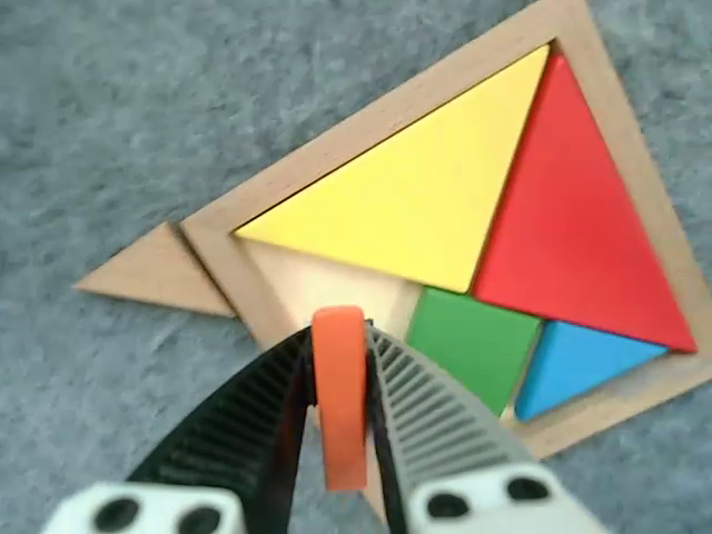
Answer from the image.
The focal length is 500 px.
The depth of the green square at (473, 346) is 148 mm.
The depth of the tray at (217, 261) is 148 mm.
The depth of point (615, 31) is 135 mm.
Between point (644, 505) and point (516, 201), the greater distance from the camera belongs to point (644, 505).
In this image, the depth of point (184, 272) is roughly 149 mm.
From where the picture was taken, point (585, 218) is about 139 mm away.
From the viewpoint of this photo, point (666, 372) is 150 mm away.
